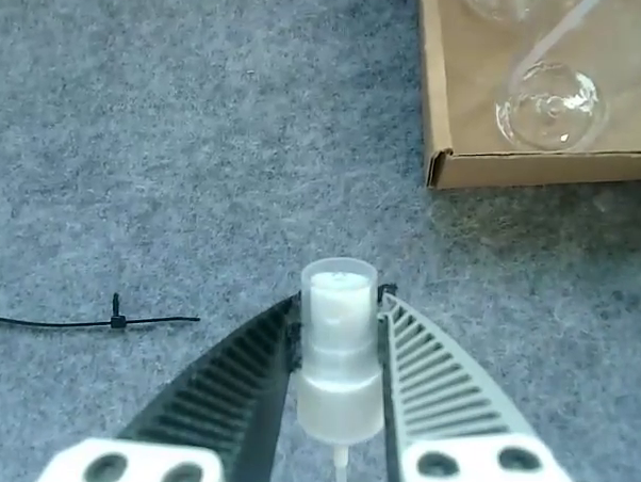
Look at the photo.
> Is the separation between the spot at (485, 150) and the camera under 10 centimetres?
no
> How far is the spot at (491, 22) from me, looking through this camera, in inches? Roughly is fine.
7 inches
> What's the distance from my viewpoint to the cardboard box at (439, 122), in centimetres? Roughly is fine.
14 centimetres
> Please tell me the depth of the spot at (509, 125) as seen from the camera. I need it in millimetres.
180 millimetres
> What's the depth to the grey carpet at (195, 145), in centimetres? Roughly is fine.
20 centimetres
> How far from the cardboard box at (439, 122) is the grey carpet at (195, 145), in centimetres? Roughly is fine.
11 centimetres
